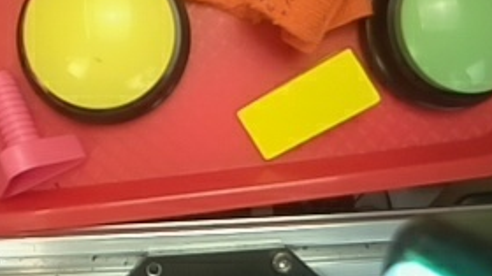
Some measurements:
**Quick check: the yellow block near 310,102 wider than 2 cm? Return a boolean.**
true

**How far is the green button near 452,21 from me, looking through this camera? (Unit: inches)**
The estimated depth of the green button near 452,21 from the camera is 10.7 in.

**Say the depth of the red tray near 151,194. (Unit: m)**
Along the camera's viewing axis, the red tray near 151,194 is 0.290 m out.

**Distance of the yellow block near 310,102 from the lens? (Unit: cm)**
The estimated depth of the yellow block near 310,102 from the camera is 28.9 cm.

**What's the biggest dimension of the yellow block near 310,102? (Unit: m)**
The maximum extent of the yellow block near 310,102 is roughly 0.065 m.

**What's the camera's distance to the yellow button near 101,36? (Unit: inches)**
The range from the camera to the yellow button near 101,36 is 10.7 in.

